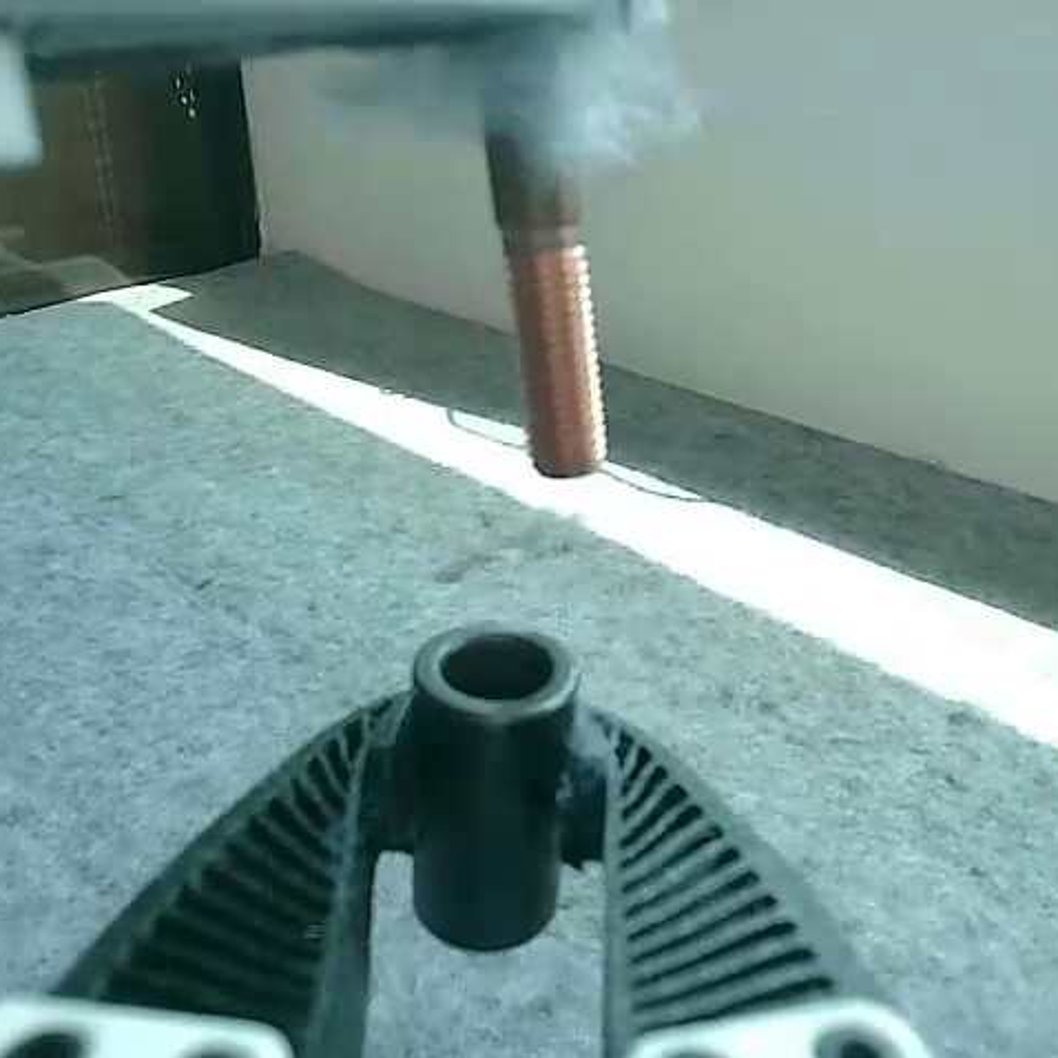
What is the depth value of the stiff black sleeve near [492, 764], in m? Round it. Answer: Looks like 0.11 metres.
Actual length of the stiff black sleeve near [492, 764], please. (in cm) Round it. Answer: Roughly 4 centimetres.
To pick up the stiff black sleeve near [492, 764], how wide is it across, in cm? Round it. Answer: Maybe 2 centimetres.
